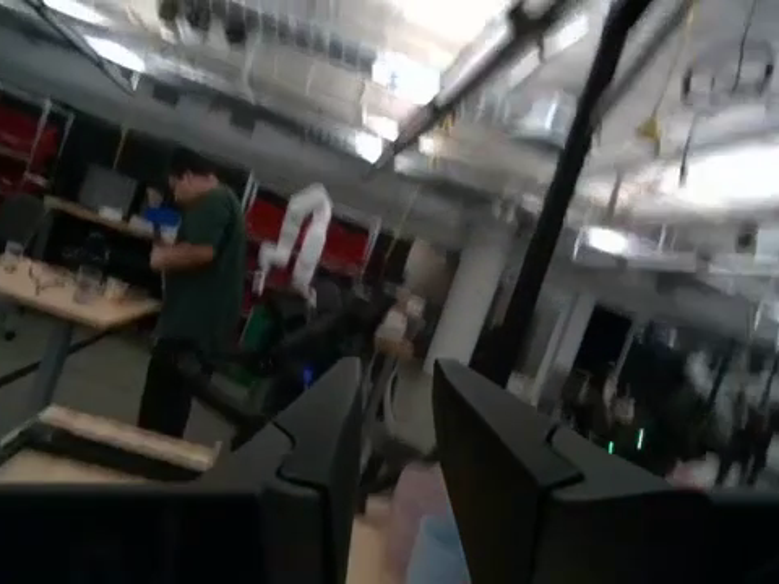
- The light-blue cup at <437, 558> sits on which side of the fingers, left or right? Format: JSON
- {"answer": "right"}
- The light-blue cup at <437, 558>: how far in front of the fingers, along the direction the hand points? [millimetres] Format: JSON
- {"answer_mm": 252}
